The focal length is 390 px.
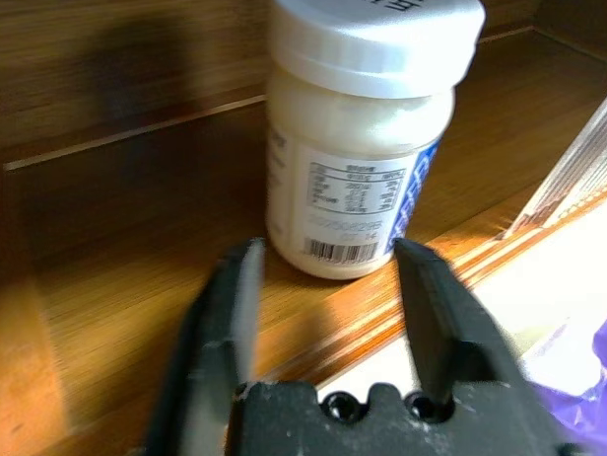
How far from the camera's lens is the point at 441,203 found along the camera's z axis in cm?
19.2

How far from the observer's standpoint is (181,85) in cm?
21.9

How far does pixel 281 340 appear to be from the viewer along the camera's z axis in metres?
0.137

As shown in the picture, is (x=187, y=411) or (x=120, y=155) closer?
(x=187, y=411)

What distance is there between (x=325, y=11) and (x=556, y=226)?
159 millimetres

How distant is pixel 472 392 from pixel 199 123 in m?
0.204

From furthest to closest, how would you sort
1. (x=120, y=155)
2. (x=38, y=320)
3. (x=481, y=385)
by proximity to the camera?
(x=120, y=155) → (x=38, y=320) → (x=481, y=385)

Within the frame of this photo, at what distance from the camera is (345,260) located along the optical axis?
142 millimetres

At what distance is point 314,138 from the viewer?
0.108m

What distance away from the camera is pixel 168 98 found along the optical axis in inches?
8.67

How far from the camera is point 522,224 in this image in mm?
182

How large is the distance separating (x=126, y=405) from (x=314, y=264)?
7.8 cm

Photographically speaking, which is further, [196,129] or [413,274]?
[196,129]

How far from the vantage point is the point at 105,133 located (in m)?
0.209

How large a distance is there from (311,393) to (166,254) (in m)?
0.115

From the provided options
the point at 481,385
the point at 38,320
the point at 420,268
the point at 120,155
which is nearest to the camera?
the point at 481,385

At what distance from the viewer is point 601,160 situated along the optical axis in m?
0.154

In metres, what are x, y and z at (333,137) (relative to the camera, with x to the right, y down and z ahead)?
(0.008, -0.025, 0.106)

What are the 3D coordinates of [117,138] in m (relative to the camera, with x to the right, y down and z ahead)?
(-0.102, -0.049, 0.211)

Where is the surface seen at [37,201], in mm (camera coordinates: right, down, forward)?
(-124, -12, 178)

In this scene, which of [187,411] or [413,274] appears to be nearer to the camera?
[187,411]

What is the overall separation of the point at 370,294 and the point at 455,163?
10.7 centimetres
